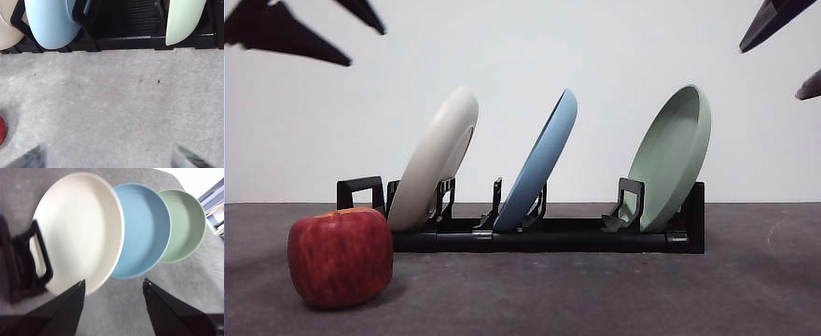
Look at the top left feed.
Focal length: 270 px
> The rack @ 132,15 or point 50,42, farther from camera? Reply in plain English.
In this photo, of the rack @ 132,15 and point 50,42, the more distant one is the rack @ 132,15.
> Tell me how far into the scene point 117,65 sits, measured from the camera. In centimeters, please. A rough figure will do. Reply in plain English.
Point 117,65 sits 37 cm from the camera.
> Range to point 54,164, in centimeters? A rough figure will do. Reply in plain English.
Point 54,164 lies at roughly 35 cm from the camera.
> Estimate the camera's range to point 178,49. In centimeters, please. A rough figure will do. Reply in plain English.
In this image, the depth of point 178,49 is roughly 34 cm.
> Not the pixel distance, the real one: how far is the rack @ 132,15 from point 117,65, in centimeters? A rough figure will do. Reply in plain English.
distance from the rack @ 132,15 to point 117,65 is roughly 8 cm
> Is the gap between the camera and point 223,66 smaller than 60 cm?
Yes.
